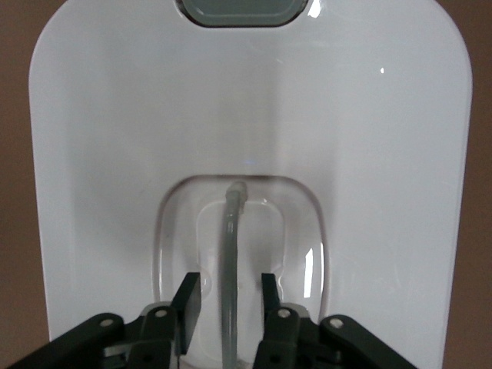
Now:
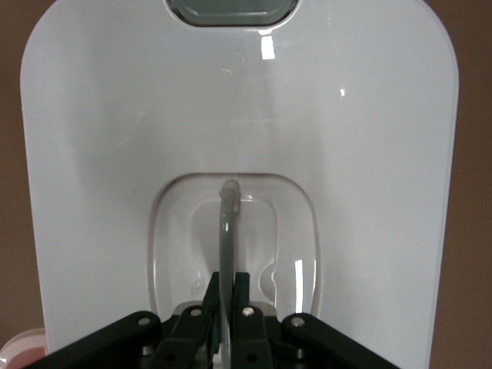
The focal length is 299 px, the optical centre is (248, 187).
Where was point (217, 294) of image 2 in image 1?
on the gripper
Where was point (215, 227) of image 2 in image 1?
moved
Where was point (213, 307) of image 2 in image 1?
on the gripper
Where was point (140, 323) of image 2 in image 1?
on the gripper
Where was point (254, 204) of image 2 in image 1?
moved
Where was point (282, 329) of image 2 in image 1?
on the gripper
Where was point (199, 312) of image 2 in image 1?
on the gripper
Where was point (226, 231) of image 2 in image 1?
moved
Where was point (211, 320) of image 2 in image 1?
on the gripper
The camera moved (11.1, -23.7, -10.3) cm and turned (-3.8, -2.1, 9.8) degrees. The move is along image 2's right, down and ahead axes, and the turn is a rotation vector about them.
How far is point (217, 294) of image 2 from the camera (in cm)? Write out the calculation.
Match in image 1: it moves with the camera, so can't triangulate
Depth by eye ~ 13.7 cm
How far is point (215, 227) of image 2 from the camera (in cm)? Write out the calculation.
Match in image 1: it moved, so can't triangulate
Depth by eye ~ 16.7 cm
